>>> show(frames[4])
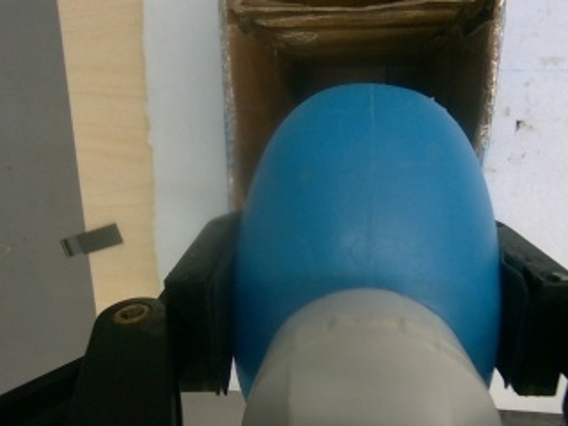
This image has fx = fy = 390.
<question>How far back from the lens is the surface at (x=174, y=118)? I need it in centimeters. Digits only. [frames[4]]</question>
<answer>33.8</answer>
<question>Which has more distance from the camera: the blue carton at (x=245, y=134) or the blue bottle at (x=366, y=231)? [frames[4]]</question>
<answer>blue carton</answer>
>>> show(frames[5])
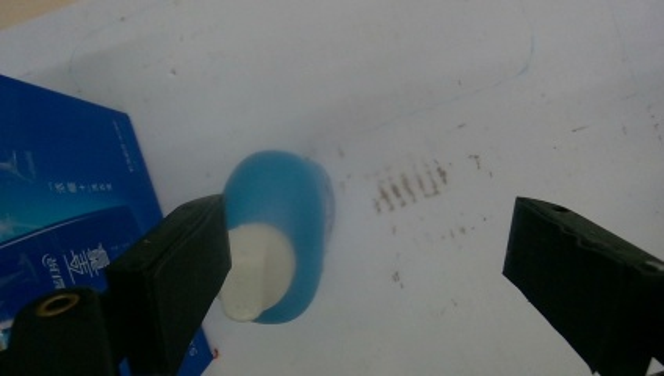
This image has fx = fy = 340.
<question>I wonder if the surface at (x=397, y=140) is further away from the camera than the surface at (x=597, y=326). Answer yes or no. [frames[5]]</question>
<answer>yes</answer>
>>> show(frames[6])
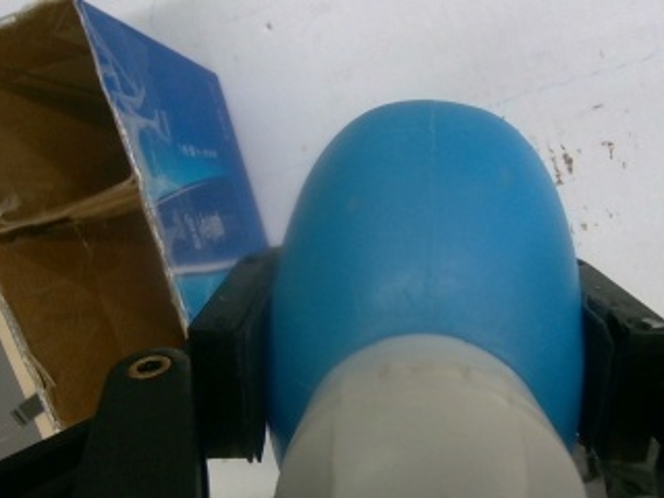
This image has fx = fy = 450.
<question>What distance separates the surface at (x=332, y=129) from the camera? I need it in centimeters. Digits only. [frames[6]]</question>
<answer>37.6</answer>
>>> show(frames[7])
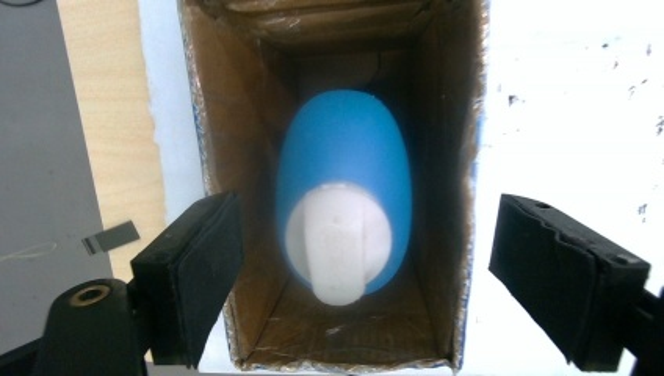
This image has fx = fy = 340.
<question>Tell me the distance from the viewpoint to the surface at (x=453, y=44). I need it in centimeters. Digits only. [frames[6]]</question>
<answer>35.2</answer>
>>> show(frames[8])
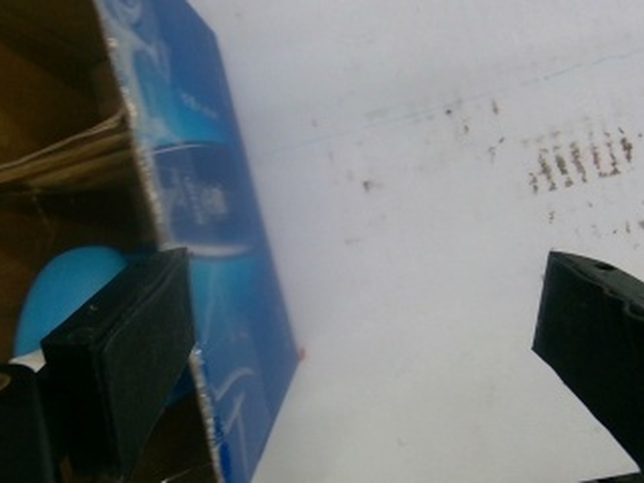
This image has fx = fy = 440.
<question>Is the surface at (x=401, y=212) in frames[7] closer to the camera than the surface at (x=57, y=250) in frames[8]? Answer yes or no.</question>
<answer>yes</answer>
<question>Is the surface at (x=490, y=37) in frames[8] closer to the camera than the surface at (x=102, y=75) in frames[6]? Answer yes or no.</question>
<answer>no</answer>
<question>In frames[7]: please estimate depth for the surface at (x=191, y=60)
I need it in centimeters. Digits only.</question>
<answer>12.3</answer>
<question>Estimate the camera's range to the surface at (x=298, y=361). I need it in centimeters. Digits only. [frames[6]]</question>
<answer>7.6</answer>
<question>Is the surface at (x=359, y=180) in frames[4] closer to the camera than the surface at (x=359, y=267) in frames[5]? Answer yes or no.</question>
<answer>yes</answer>
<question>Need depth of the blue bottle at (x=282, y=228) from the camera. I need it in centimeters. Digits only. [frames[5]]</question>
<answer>14.1</answer>
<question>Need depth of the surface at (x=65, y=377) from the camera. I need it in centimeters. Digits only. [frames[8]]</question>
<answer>6.2</answer>
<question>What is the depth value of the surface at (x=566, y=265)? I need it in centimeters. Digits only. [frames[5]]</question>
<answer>7.5</answer>
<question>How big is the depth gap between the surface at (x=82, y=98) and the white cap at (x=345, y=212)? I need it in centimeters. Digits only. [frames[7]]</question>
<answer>21.9</answer>
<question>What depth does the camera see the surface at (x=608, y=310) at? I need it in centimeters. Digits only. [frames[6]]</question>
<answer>7.5</answer>
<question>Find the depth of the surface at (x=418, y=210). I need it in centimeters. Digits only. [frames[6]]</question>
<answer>7.6</answer>
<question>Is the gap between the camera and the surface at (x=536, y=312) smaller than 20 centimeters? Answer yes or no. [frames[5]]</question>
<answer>no</answer>
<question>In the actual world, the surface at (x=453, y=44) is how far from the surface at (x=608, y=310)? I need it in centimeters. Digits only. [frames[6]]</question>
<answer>33.0</answer>
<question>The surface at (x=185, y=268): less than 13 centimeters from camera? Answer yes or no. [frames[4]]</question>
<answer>yes</answer>
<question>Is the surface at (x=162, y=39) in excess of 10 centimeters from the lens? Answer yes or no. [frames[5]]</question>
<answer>yes</answer>
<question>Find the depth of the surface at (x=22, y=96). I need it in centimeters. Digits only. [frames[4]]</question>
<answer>105.5</answer>
